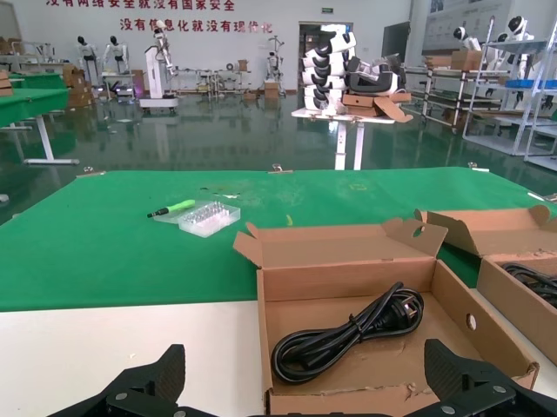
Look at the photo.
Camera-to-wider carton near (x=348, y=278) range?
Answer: 0.45 m
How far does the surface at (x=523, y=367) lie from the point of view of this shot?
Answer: 0.30 m
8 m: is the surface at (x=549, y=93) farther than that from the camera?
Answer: no
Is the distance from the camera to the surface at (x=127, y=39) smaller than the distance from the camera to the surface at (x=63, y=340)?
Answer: no
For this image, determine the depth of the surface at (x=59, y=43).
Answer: 5.86 m
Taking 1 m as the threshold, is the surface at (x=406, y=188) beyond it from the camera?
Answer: no
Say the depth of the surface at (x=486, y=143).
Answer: 4.03 m
